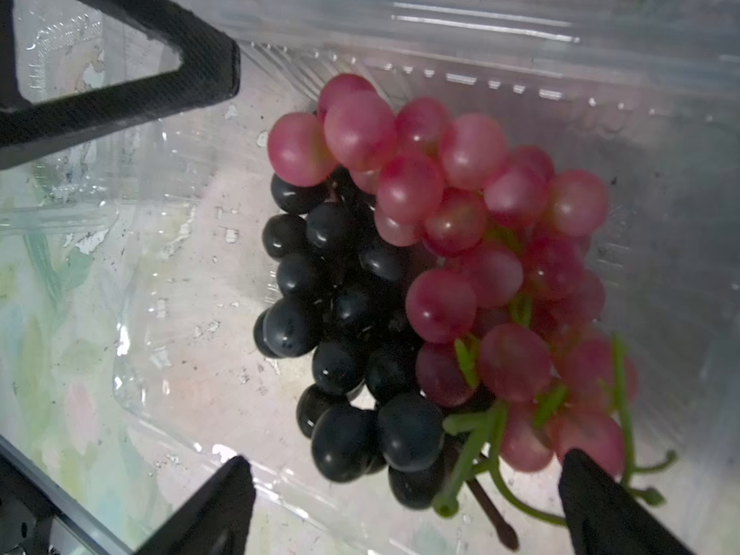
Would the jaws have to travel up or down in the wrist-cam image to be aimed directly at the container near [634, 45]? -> up
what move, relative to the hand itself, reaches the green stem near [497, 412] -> 2.6 centimetres right, 1.4 centimetres up and 0.4 centimetres forward
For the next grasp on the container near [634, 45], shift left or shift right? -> right
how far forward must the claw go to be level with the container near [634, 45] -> approx. 7.6 centimetres
